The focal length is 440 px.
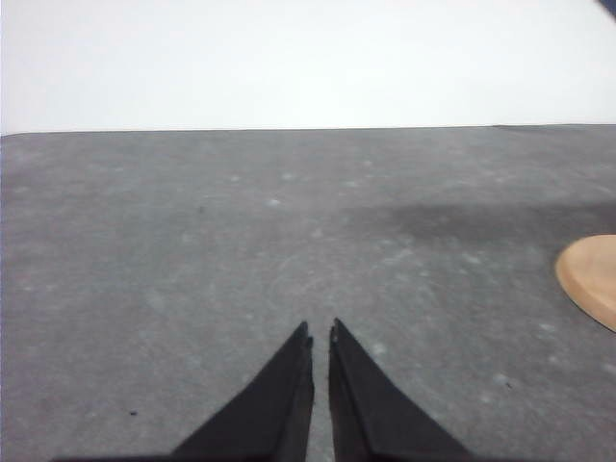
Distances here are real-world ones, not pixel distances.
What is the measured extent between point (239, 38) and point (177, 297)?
45.9 cm

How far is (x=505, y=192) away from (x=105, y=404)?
455 mm

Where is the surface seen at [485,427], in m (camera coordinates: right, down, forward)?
(0.091, 0.108, 0.241)

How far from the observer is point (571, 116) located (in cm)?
75.6

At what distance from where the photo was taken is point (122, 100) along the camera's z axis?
67.8cm

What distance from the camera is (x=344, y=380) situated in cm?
9.3

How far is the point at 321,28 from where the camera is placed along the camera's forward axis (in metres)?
0.652

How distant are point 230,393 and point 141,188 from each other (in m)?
0.329

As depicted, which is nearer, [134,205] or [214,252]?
[214,252]

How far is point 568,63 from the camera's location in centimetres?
70.8

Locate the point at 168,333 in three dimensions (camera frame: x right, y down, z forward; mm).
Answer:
(-105, 71, 303)

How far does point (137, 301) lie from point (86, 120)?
1.570 ft

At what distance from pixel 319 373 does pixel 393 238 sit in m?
0.183

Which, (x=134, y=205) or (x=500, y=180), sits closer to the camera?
(x=134, y=205)

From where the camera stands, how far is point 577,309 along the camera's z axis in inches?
13.02

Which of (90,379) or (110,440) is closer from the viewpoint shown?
(110,440)

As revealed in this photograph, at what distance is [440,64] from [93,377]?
641 millimetres

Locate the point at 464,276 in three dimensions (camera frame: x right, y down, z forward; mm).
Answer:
(120, 39, 366)

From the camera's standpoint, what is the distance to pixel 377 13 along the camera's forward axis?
65.0 centimetres

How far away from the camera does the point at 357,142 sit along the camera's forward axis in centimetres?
66.6

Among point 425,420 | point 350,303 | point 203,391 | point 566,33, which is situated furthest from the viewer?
point 566,33

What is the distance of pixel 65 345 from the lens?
11.51 inches

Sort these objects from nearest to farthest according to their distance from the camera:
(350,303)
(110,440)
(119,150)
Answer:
(110,440)
(350,303)
(119,150)
